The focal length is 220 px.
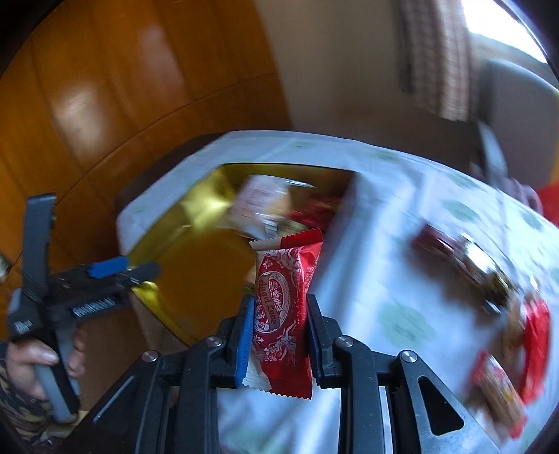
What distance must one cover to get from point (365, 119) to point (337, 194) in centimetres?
127.4

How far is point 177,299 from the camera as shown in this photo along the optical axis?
0.876 feet

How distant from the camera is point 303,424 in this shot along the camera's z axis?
0.130 m

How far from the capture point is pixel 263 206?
26.1cm

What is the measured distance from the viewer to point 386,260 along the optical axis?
227 mm

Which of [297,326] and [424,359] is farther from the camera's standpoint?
[424,359]

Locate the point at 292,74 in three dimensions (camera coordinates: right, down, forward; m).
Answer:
(0.111, -1.330, 1.292)

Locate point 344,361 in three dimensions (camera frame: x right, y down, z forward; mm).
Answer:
(24, 43, 67)

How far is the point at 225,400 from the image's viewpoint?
16.4cm

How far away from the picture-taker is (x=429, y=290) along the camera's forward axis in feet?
0.626

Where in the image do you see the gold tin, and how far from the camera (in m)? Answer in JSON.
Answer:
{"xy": [206, 265], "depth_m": 0.295}

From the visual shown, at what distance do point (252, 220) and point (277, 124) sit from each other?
165.3 centimetres

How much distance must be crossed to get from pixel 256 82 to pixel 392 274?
5.462ft

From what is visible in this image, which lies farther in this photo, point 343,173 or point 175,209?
point 175,209

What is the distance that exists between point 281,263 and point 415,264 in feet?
0.629

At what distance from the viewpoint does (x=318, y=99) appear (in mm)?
1332

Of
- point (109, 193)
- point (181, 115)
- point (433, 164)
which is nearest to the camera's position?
point (433, 164)

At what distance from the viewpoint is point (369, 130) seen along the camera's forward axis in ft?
4.026
